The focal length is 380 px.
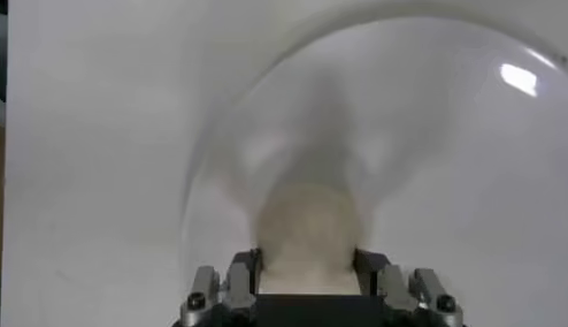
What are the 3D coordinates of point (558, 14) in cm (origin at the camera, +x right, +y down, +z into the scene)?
(19.9, -10.8, 26.8)

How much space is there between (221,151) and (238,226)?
0.05m

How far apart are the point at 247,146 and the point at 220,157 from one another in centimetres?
2.0

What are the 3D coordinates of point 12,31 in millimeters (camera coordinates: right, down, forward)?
(-188, -91, 264)

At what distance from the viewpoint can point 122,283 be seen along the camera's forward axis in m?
0.27

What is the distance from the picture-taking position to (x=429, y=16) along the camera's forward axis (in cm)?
25.0

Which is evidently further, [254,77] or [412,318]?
[254,77]

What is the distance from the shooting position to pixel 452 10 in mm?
267

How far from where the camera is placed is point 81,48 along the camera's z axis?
26.4 cm

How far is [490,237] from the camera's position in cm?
27.1

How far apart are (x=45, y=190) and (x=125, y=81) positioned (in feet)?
0.31

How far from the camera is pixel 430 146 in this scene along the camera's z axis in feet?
0.87

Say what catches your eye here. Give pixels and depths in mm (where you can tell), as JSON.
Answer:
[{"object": "bun", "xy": [309, 233]}, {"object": "plate", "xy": [470, 162], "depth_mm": 267}]

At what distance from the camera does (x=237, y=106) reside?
249 millimetres

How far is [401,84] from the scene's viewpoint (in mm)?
259

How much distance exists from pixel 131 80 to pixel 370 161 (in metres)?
0.18

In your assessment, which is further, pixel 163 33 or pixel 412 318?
pixel 163 33
